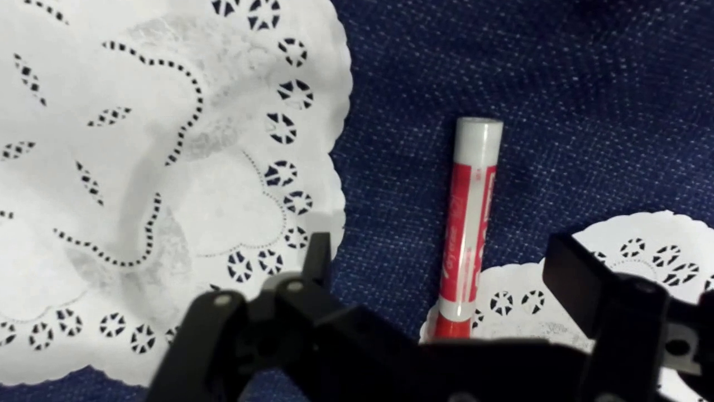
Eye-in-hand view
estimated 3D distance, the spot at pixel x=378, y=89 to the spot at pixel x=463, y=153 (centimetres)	4
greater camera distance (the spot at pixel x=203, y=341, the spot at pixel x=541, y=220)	spot at pixel x=541, y=220
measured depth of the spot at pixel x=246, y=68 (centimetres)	16
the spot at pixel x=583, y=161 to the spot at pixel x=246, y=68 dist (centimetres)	15
